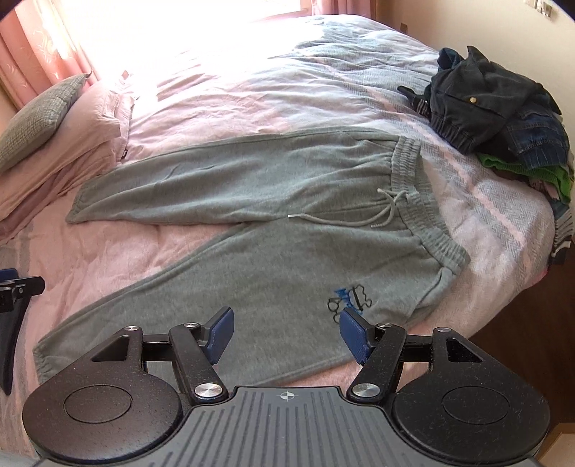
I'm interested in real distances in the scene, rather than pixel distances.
Distance (pixel (407, 212), pixel (378, 306)): 7 in
Distance (pixel (494, 374), pixel (394, 298)): 12 in
Distance (pixel (326, 382), pixel (247, 132)): 22 in
pixel (407, 212) camera depth: 16 in
larger camera distance pixel (326, 382) or pixel (247, 132): Pixel (247, 132)
